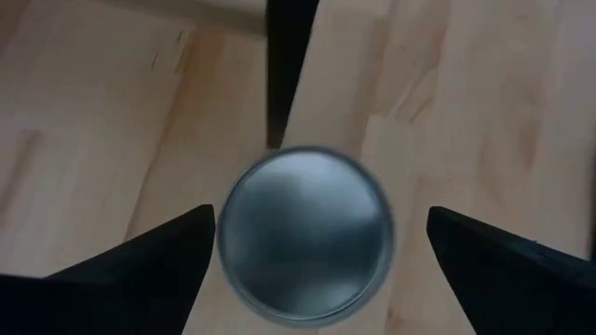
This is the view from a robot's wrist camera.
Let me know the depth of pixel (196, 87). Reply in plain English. I'd say 21.3 centimetres.
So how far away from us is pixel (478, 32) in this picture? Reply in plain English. 25.0 centimetres, roughly.
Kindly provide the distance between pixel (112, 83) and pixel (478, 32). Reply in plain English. Roughly 28.8 centimetres in a straight line.
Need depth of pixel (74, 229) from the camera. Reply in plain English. It's roughly 19.1 centimetres from the lens.
